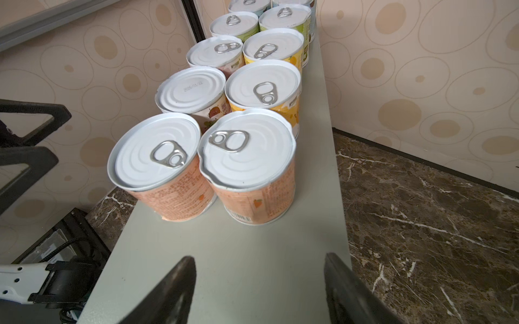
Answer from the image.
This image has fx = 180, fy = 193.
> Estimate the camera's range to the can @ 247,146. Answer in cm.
~13.6cm.
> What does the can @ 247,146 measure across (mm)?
~65mm.
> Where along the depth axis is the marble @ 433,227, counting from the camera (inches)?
~17.9in.
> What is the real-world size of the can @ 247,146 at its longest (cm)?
~9.3cm.
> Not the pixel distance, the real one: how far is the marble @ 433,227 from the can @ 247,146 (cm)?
~57.3cm.
